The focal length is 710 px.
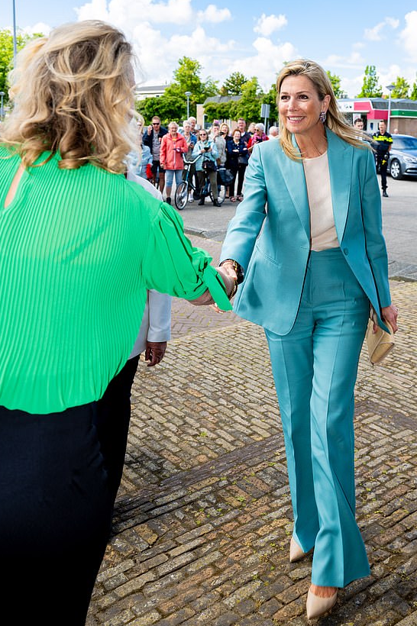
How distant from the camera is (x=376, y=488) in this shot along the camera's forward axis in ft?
12.8

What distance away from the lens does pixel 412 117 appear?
56.8 metres

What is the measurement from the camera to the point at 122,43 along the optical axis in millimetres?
1660

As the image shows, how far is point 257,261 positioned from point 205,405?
2.12 metres

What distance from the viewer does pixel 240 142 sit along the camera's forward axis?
59.3 ft

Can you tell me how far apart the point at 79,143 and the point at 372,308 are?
185 centimetres

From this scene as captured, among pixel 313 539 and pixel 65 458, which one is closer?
pixel 65 458

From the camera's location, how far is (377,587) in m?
3.06

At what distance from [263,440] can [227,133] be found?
590 inches

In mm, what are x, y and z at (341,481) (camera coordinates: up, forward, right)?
(-697, 2923, 549)

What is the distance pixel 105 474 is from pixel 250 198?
177cm

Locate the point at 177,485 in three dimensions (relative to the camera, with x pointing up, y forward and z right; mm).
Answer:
(-962, 3939, -172)

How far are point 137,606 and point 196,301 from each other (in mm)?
1585

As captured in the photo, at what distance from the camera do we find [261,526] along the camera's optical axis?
11.6 ft

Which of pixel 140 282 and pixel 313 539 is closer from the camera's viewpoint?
pixel 140 282

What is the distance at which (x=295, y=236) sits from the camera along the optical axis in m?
2.99

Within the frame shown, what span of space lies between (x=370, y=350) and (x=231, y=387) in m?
2.25

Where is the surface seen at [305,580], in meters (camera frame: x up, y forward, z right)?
(-1.18, 3.11, 0.42)

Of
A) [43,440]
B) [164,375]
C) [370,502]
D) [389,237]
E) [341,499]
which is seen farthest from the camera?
[389,237]

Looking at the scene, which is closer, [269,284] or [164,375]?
[269,284]

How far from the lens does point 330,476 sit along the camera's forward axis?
2.89 m

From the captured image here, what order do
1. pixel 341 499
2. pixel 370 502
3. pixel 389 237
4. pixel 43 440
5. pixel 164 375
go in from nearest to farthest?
pixel 43 440 → pixel 341 499 → pixel 370 502 → pixel 164 375 → pixel 389 237

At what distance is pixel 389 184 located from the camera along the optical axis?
24.9 meters
